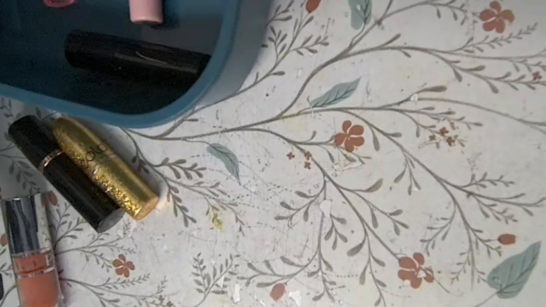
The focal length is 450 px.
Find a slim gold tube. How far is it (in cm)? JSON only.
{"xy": [83, 144], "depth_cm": 25.7}
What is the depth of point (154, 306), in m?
0.279
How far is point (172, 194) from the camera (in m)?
0.267
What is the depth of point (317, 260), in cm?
25.2
